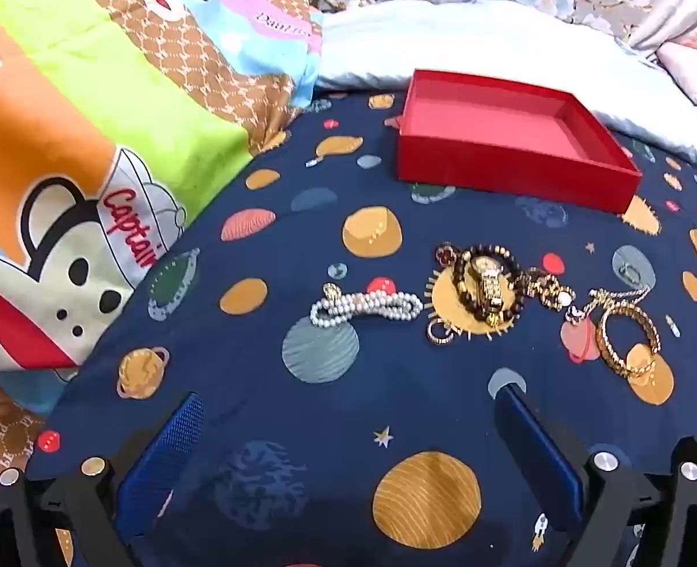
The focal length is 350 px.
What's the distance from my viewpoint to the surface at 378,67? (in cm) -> 46.5 centimeters.
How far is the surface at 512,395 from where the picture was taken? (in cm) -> 9.7 centimeters.
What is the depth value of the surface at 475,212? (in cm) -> 28.3 centimeters.
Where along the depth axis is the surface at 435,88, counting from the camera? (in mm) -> 442 millimeters.
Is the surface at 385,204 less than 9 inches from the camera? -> No.
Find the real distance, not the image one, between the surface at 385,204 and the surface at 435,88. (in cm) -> 27.2 centimeters.
